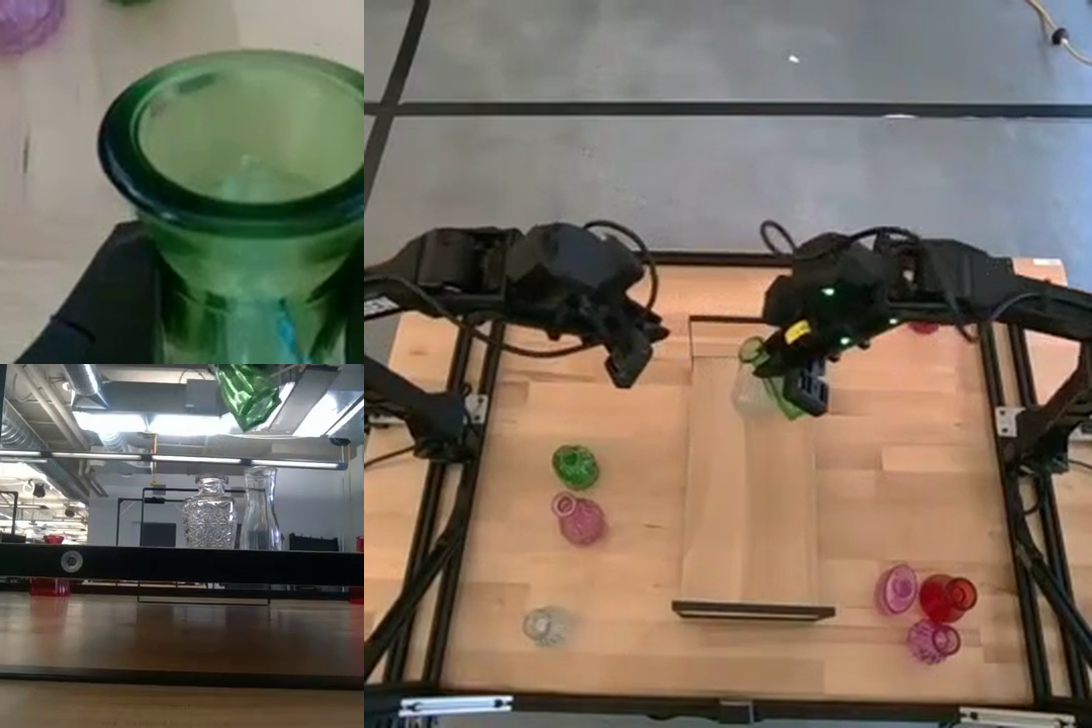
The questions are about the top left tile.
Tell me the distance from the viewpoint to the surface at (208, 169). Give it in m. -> 0.100 metres
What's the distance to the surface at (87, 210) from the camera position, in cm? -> 44.6 centimetres
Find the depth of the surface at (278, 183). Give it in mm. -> 95 millimetres
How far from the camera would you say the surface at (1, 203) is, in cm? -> 45.8 centimetres
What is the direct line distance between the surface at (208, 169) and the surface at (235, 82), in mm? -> 12 millimetres
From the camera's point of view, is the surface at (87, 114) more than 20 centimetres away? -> Yes
